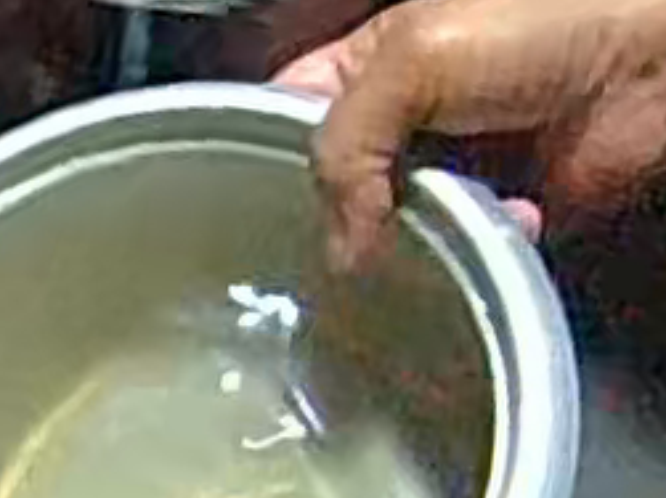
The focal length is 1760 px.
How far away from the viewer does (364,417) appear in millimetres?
484

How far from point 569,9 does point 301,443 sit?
141 mm

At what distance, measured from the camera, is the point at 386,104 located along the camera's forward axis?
428mm

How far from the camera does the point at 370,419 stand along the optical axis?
0.484 m

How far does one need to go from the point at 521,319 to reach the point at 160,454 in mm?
133

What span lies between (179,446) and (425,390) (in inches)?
2.96

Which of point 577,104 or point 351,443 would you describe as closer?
point 577,104

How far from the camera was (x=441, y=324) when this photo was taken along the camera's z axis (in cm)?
48.6

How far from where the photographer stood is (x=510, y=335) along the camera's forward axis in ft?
1.397

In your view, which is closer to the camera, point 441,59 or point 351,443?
point 441,59

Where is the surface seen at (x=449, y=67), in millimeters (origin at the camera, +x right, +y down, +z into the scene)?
(28, -44, 426)

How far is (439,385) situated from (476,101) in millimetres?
92

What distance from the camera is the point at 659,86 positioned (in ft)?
1.406

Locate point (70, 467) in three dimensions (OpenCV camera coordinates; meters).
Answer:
(-0.076, 0.063, 0.506)

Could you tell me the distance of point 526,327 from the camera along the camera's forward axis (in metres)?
0.424

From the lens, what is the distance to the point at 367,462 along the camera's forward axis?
484 mm

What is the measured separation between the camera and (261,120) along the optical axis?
1.524 ft

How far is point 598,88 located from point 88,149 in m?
0.137

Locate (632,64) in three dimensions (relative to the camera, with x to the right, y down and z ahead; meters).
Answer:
(0.072, -0.044, 0.425)

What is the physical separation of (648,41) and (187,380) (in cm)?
17.4
